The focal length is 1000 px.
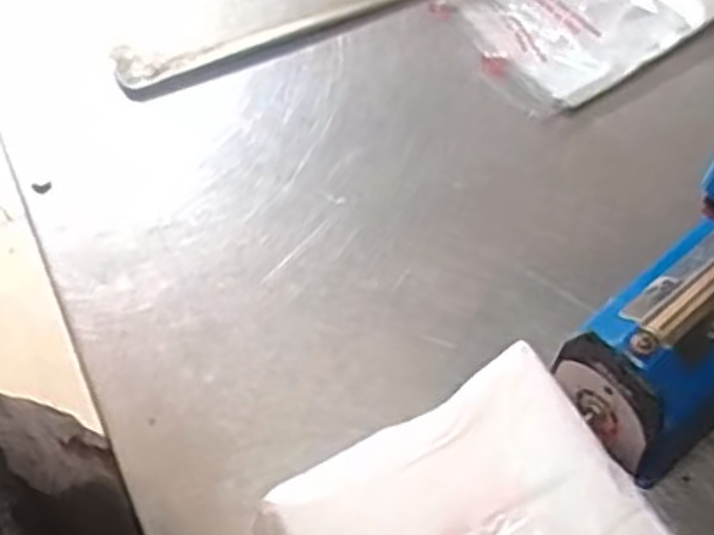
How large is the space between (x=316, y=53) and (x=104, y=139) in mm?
146

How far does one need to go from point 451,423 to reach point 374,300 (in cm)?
11.8

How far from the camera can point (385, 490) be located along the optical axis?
442mm

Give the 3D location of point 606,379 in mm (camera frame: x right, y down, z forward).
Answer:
(115, 52, 464)

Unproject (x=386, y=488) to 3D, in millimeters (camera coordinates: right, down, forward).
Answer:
(13, 95, 443)

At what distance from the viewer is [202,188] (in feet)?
1.961

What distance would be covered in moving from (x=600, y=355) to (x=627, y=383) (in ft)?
0.055

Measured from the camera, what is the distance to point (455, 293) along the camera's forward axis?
55.4 centimetres

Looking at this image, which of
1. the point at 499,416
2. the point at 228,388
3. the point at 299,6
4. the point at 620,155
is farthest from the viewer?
the point at 299,6

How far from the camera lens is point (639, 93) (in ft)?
2.021

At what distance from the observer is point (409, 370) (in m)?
0.533

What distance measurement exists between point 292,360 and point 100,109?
21.7 cm

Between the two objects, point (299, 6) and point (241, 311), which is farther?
point (299, 6)

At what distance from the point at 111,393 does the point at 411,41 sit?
0.974ft

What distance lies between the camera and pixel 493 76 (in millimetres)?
639

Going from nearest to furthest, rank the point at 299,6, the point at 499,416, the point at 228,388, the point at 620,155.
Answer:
the point at 499,416, the point at 228,388, the point at 620,155, the point at 299,6

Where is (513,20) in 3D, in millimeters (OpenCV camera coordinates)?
(101, -160, 633)

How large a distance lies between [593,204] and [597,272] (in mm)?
50

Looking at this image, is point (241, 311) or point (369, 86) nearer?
point (241, 311)

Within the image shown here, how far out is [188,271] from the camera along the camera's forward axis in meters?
0.573

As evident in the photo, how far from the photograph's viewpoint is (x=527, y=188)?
594 millimetres

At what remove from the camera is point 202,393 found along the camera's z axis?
53.1cm

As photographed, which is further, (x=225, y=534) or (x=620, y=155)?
(x=620, y=155)
